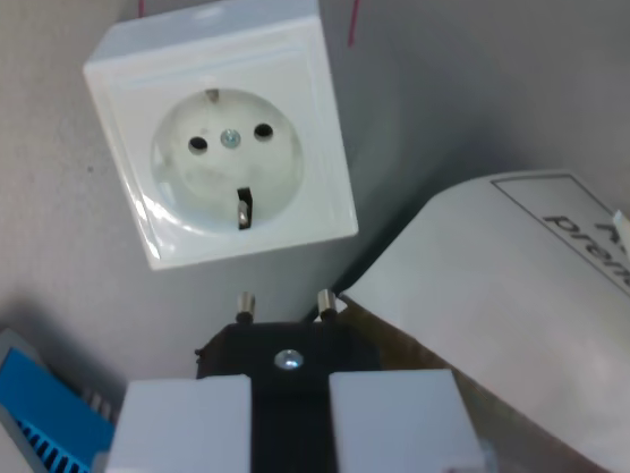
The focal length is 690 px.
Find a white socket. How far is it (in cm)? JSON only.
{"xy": [214, 93], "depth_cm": 17.3}
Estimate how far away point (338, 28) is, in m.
0.21
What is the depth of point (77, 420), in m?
0.26
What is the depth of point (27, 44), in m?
0.21
